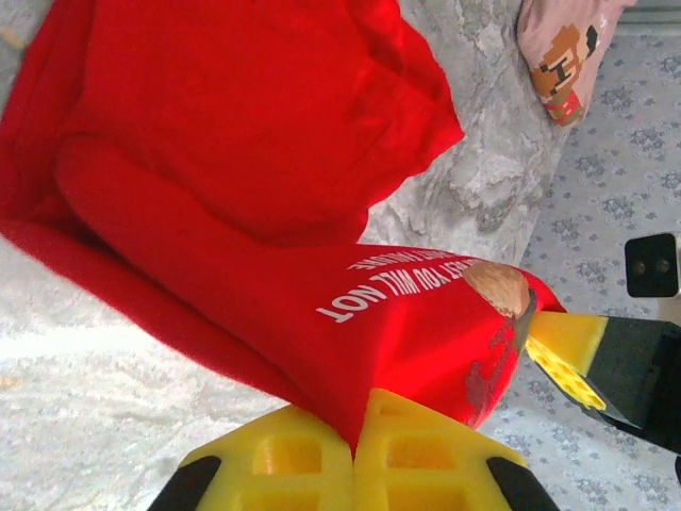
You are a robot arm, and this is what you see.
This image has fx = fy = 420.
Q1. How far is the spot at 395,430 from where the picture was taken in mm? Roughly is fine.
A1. 71 millimeters.

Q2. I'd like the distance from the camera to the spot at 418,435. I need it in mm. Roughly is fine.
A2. Close to 70 millimeters.

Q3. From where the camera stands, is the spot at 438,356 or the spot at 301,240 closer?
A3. It looks like the spot at 438,356 is nearer.

